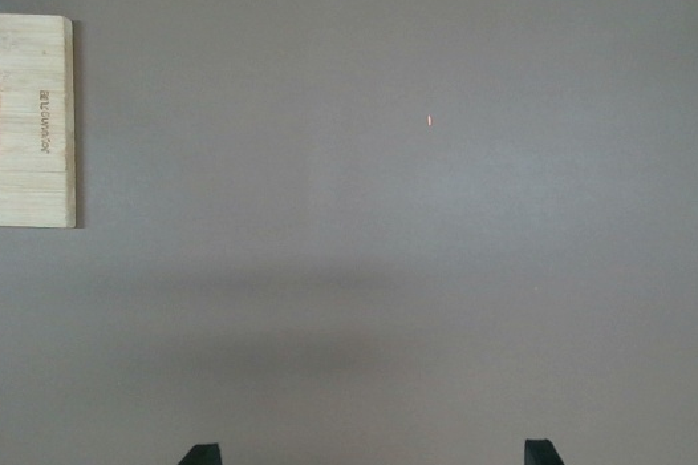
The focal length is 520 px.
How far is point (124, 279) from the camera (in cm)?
61.2
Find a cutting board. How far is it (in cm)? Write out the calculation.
Pixel: (25, 49)
Edges: (27, 15), (27, 225)
Size in pixels = 225 - 15 = 210 px
Actual size: about 23.7 cm
Depth = focal length * actual size / size in pixels = 520 * 23.7 / 210 = 58.7 cm
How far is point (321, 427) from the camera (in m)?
0.622
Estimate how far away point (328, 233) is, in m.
0.603
